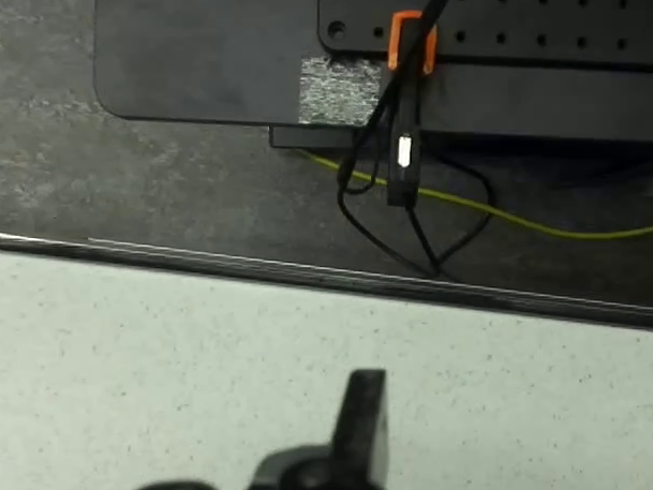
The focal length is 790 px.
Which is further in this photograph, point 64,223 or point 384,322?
point 64,223

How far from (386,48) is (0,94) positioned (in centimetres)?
106.1

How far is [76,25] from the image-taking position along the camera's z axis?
1.375m

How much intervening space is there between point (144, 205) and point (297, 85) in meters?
0.894

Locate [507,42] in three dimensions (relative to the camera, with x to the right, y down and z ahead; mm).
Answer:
(113, -126, 487)

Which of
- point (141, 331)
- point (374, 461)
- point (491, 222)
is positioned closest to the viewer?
point (374, 461)

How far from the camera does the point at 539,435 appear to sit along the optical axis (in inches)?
17.35

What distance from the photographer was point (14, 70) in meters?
1.387

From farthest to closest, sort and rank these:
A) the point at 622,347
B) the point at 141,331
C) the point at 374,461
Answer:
the point at 141,331, the point at 622,347, the point at 374,461

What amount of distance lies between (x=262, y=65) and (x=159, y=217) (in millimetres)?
878

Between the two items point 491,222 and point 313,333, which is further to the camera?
point 491,222

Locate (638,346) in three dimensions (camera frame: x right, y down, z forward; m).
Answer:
(0.181, 0.059, 0.434)

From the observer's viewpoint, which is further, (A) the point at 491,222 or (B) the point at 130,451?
(A) the point at 491,222

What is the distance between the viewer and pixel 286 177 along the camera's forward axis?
1339mm

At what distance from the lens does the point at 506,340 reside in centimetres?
44.4

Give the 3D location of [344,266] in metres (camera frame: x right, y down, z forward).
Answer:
(0.033, 0.037, 1.328)

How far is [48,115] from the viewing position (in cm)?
138.1

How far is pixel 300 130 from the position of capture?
53.6cm

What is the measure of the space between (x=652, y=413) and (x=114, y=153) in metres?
1.105

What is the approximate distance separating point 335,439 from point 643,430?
1.188 feet

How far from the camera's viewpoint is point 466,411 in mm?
447

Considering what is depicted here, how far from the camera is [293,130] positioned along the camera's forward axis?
1.785ft

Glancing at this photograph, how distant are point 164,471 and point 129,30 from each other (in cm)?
27.3
